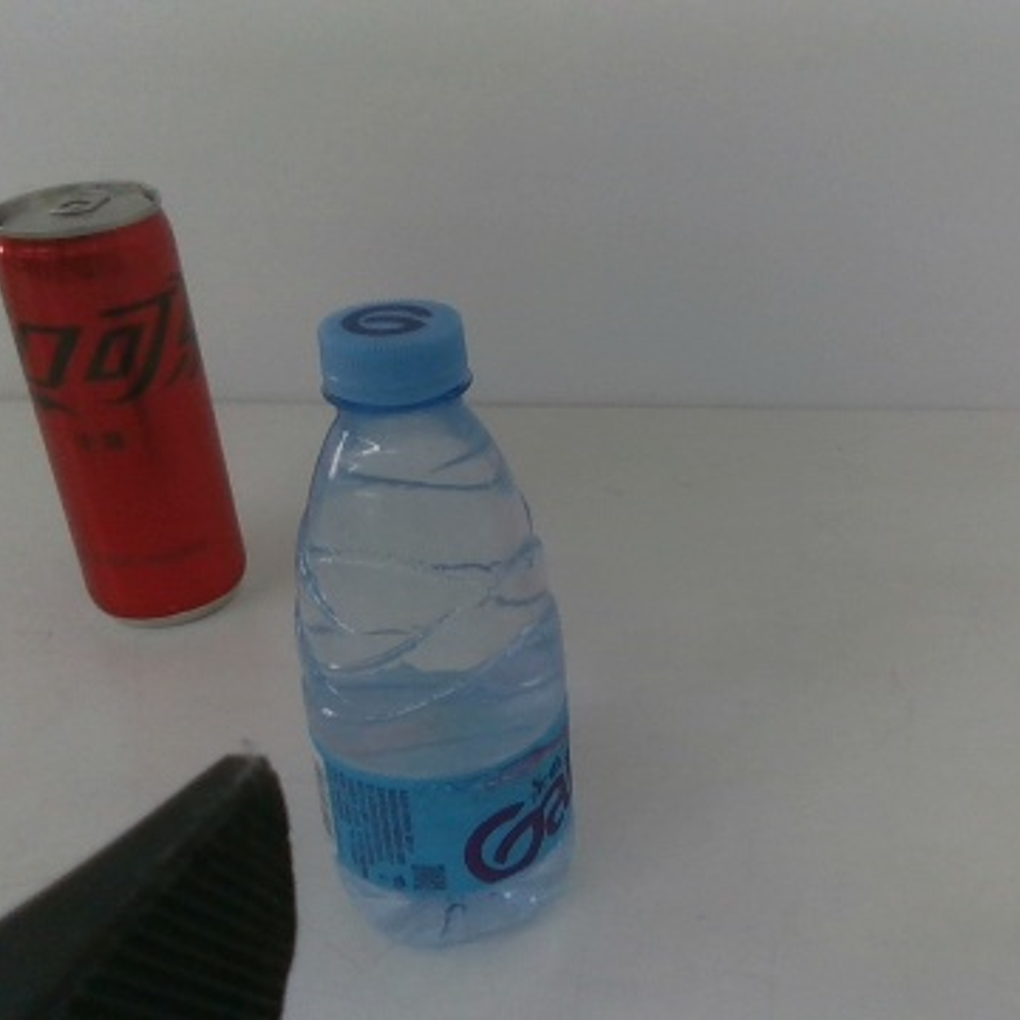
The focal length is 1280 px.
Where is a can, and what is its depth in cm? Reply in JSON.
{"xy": [123, 403], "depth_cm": 43.1}
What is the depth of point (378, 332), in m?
0.270
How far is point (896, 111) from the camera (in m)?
0.573
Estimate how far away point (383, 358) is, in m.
0.265
